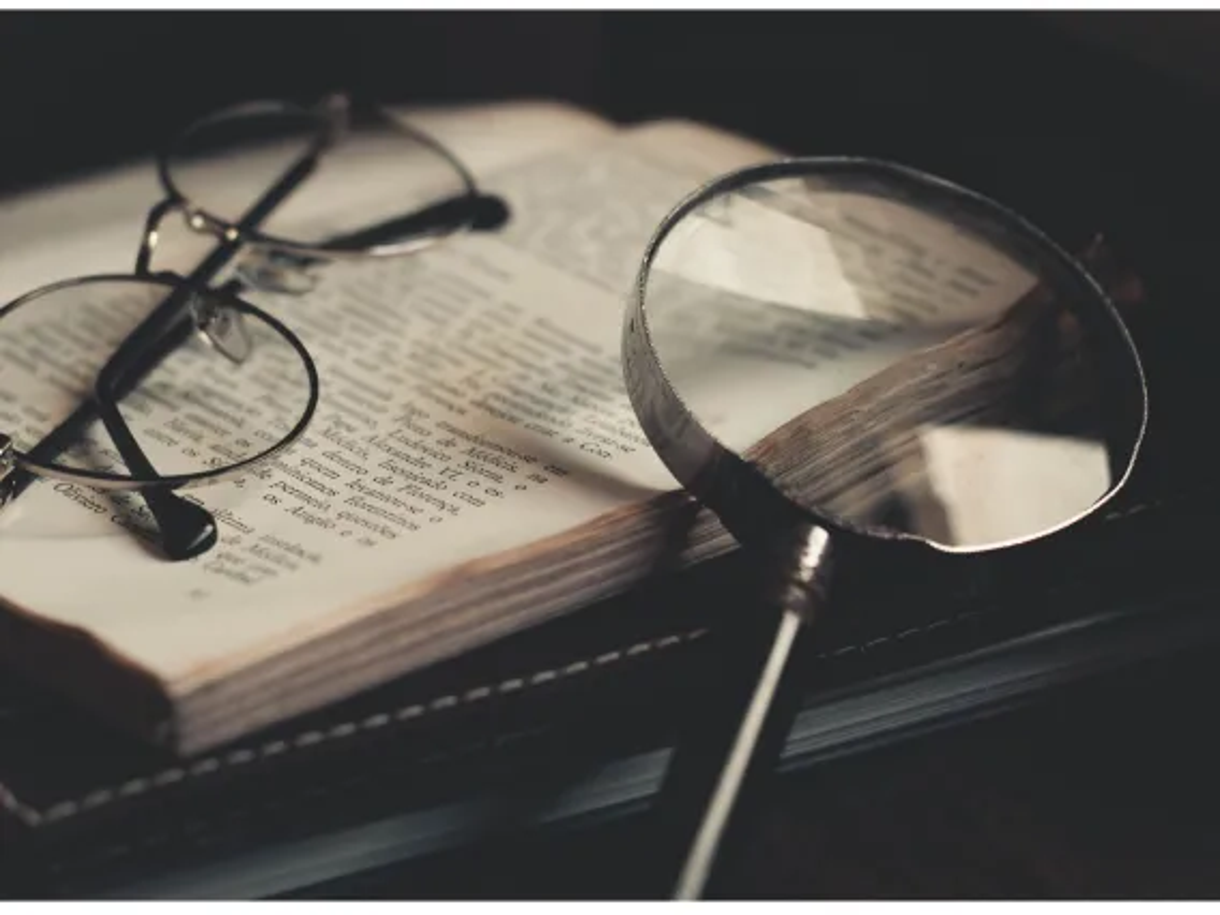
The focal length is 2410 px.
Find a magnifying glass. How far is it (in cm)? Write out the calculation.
Location: (862, 411)
Edges: (675, 894), (965, 192)
Span in the image = √((965 − 675)² + (894 − 192)²) = 760 px
True span ≈ 12.3 cm
Depth = focal length × true span / span in the image = 2410 × 12.3 / 760 = 39.0 cm
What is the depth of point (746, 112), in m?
0.49
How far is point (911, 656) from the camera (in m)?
0.37
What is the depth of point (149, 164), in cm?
46.3
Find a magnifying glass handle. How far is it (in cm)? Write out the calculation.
Location: (742, 722)
Edges: (673, 894), (815, 529)
Span in the image = √((815 − 673)² + (894 − 529)²) = 392 px
True span ≈ 5.5 cm
Depth = focal length × true span / span in the image = 2410 × 5.5 / 392 = 33.8 cm
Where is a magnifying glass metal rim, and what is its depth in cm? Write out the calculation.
Location: (737, 471)
Edges: (634, 407), (1120, 316)
Span in the image = √((1120 − 634)² + (407 − 316)²) = 494 px
True span ≈ 7.2 cm
Depth = focal length × true span / span in the image = 2410 × 7.2 / 494 = 35.1 cm
